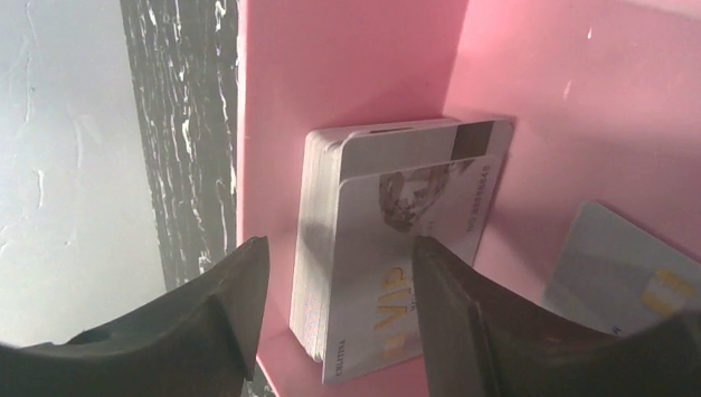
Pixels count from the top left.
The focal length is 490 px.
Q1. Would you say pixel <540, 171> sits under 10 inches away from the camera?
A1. yes

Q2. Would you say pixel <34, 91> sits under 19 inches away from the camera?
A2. no

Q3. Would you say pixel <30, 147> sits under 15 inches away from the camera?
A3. no

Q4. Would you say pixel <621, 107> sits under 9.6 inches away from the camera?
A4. yes

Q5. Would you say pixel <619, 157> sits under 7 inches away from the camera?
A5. yes

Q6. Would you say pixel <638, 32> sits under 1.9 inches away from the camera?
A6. no

